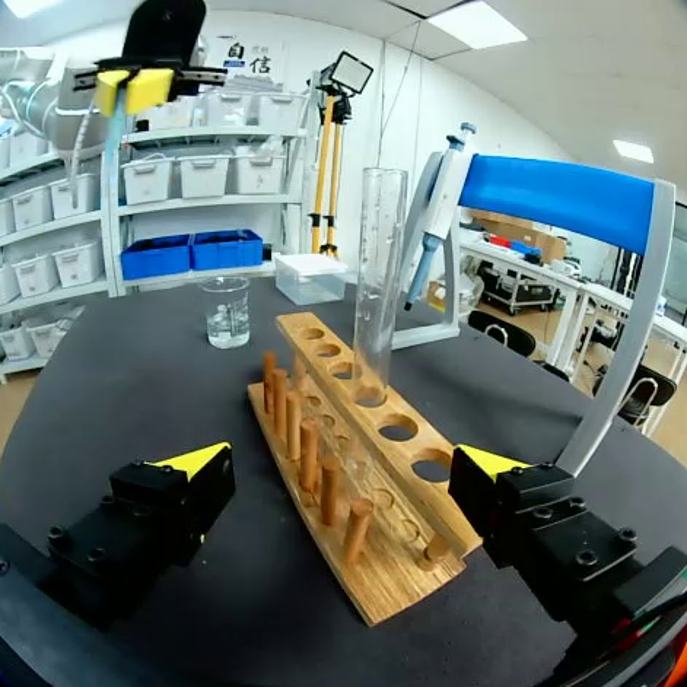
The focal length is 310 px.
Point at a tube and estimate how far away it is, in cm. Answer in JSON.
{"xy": [385, 185], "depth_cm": 11.8}
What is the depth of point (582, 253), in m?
4.231
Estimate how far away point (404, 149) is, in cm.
241.7
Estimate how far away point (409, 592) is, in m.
0.126
